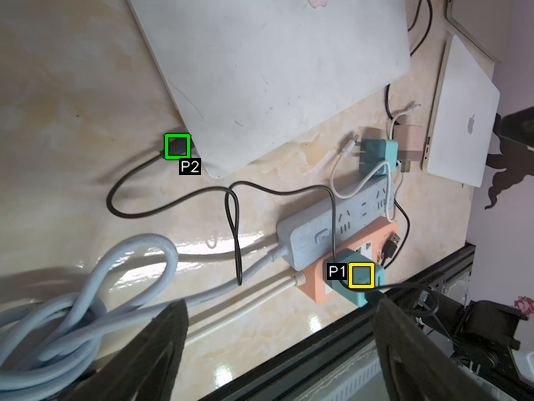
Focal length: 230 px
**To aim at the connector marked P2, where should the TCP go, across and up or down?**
Correction is 6.9 centimeters left and 3.7 centimeters up.

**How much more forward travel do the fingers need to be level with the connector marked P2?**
It's 9.5 centimeters.

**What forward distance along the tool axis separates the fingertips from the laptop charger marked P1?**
Roughly 9.6 centimeters.

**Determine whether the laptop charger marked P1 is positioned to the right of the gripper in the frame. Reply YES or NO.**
YES.

